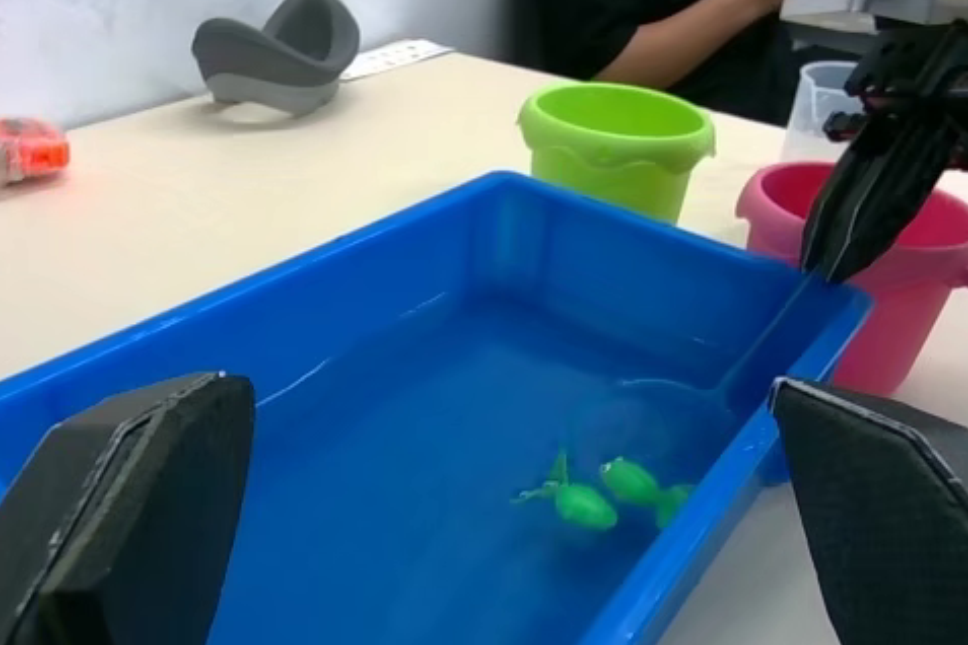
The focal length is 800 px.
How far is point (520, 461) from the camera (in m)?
0.333
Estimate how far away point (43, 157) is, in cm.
56.0
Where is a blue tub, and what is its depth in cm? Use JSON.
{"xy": [427, 641], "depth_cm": 25.7}
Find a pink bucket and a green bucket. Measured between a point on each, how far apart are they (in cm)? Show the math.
Pink bucket: at (942, 250), depth: about 32.9 cm
Green bucket: at (626, 145), depth: about 44.3 cm
Gap across the image: about 13.4 cm
Depth gap = 44.3 - 32.9 = 11.4 cm
Distance = sqrt(gap across the image^2 + depth gap^2) = sqrt(13.4^2 + 11.4^2) = 17.6 cm
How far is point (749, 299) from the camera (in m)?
0.345
